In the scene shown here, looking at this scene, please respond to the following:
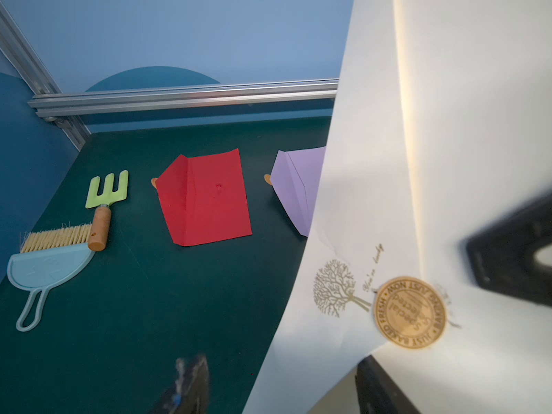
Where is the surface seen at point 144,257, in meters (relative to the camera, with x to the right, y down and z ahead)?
(-0.204, 0.075, 0.359)

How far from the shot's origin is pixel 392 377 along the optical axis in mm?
69

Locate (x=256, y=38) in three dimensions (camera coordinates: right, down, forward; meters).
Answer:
(-0.038, -0.317, 0.496)

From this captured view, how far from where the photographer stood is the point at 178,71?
0.520m

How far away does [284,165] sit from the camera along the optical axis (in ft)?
1.543

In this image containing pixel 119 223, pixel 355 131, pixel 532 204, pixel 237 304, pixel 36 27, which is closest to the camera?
pixel 532 204

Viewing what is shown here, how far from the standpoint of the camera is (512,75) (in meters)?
0.063

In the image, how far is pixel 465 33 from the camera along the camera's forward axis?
0.071 m

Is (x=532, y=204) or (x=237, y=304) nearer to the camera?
(x=532, y=204)

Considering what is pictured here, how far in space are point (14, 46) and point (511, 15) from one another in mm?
672

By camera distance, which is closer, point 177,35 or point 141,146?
point 177,35

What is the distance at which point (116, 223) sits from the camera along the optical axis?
1.324ft

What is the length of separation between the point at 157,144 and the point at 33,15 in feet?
0.835

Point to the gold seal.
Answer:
(410, 312)

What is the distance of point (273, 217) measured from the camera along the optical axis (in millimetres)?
398

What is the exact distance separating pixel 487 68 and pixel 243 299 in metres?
0.310

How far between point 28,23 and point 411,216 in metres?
0.672

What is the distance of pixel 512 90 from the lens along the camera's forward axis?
0.063 metres
